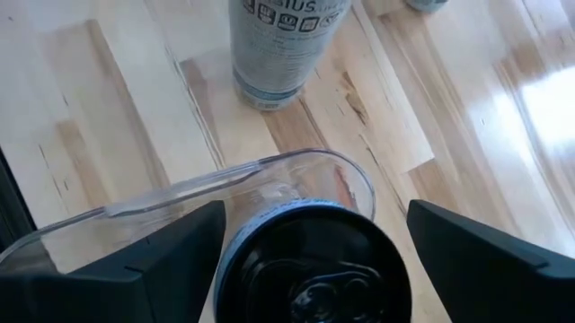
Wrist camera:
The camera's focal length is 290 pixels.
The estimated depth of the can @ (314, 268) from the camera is 3.0 inches.
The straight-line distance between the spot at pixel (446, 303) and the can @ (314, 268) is 1.6 inches.
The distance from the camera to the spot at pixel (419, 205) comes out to 3.9 inches.
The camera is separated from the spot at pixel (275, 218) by 3.1 inches.
